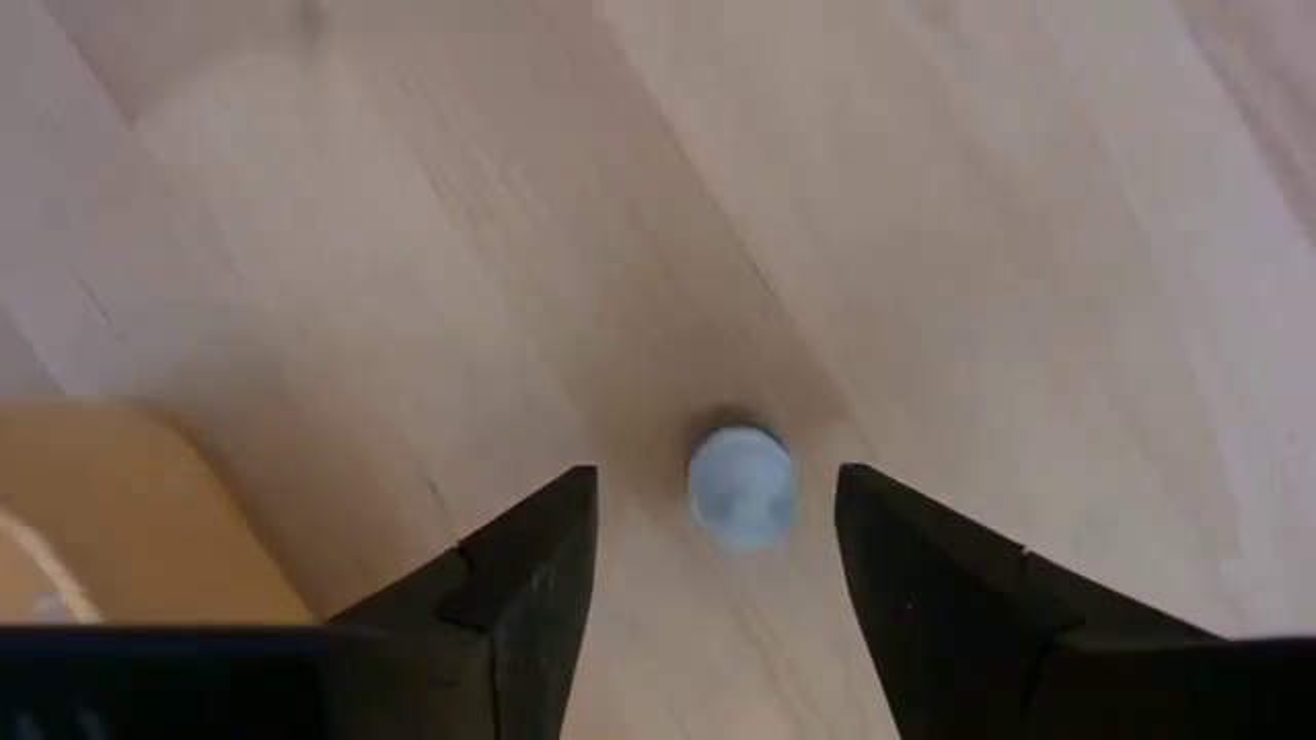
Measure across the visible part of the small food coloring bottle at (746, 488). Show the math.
True size: about 2.0 cm
Edges: (689, 488), (796, 488)
Apparent size = 796 - 689 = 107 px
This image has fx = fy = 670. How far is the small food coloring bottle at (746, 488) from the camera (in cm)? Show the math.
Distance from the camera = focal length * true size / apparent size = 670 * 2.0 / 107 = 12.5 cm
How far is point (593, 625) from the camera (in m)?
0.143
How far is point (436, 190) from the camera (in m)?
0.138
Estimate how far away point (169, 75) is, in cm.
13.8
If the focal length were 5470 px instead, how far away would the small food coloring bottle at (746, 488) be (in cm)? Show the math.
Distance from the camera = focal length * true size / apparent size = 5470 * 2.0 / 107 = 102.2 cm
